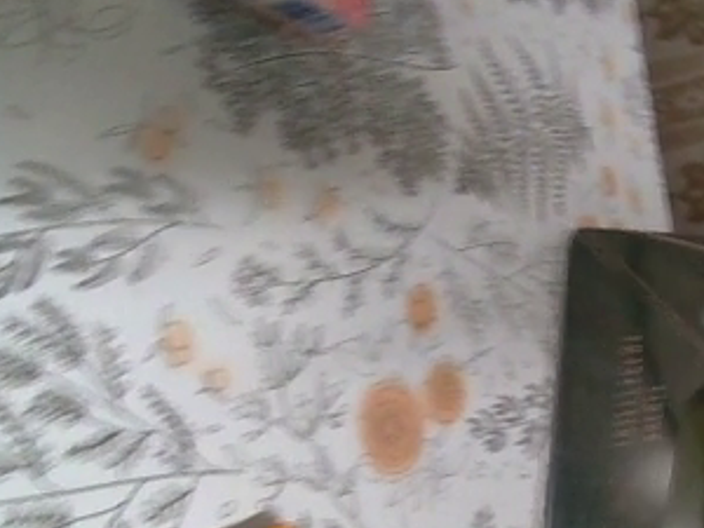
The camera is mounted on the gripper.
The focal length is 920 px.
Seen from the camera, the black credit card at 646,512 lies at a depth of 0.118 metres.
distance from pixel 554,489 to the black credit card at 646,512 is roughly 0.020 metres
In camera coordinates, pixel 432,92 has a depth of 0.426 metres.
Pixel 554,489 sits 0.107 metres from the camera.
